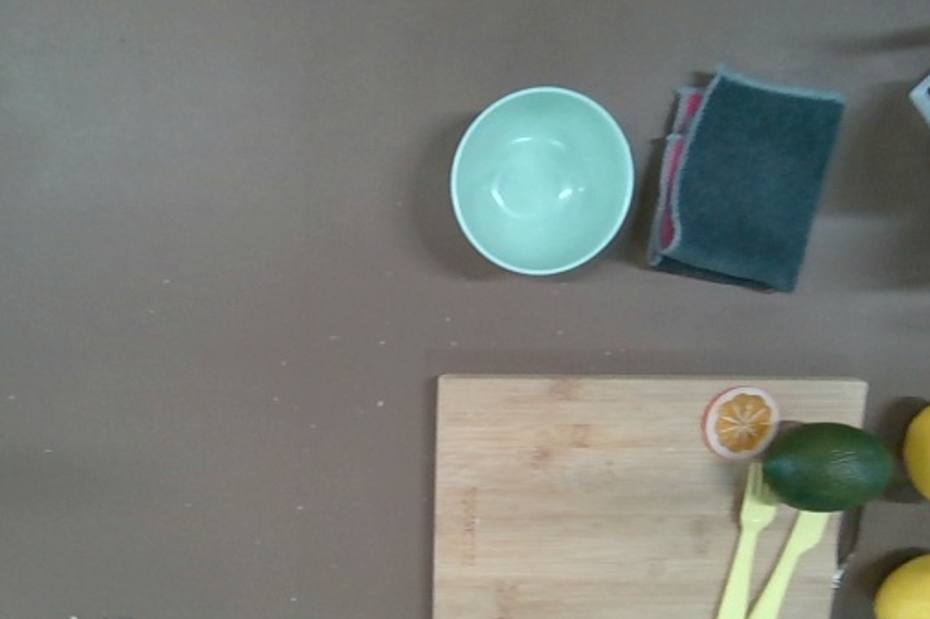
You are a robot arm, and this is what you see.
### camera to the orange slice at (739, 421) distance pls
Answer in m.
0.538 metres

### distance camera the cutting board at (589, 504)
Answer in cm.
55.9 centimetres

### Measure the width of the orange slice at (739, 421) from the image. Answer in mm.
57 millimetres

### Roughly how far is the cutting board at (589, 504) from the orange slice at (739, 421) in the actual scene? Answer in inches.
5.1 inches

